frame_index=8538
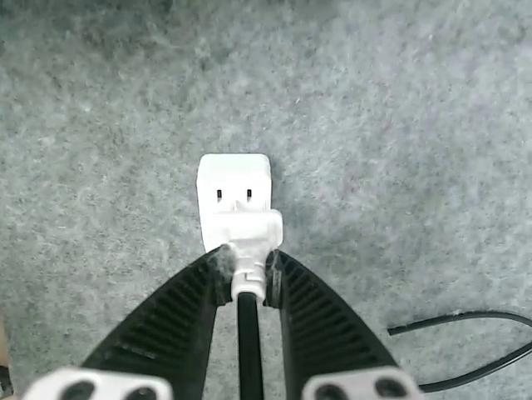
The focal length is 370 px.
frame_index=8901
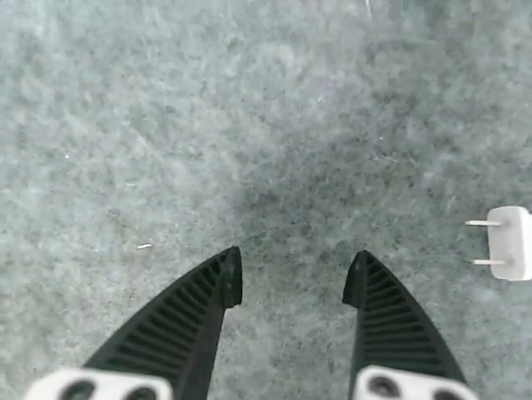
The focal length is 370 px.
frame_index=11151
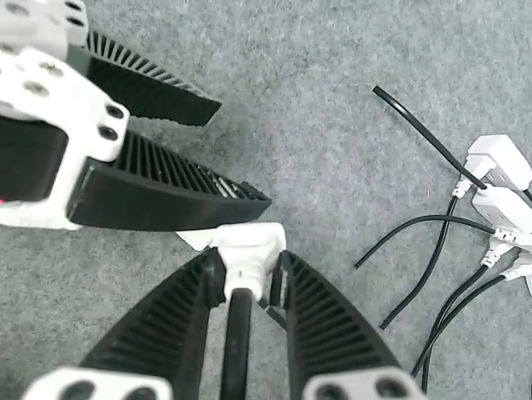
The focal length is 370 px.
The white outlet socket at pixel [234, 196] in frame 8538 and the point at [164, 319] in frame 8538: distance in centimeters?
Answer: Looks like 6.4 cm.
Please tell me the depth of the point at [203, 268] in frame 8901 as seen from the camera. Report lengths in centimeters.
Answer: Approximately 11.4 cm.
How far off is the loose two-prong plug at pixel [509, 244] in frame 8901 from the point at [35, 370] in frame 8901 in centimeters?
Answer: Estimated: 17.7 cm.
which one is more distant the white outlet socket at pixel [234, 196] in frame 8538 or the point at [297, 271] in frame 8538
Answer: The white outlet socket at pixel [234, 196] in frame 8538, it's more distant.
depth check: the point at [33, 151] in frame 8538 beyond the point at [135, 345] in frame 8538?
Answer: Yes.
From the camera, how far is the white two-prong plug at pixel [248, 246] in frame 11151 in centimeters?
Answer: About 12.3 cm.
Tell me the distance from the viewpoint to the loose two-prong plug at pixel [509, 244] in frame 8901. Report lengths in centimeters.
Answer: I'd say 12.8 cm.
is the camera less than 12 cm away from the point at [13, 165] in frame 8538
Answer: No.
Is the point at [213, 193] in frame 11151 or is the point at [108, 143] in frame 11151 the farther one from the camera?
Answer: The point at [213, 193] in frame 11151 is more distant.
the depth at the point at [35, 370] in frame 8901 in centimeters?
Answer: It's about 14.0 cm away.
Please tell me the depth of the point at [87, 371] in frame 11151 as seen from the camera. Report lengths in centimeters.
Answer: It's 7.2 cm away.
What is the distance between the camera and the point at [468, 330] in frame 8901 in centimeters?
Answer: Its depth is about 14.2 cm.
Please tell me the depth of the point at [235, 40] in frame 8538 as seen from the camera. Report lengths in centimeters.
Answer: Roughly 15.1 cm from the viewpoint.
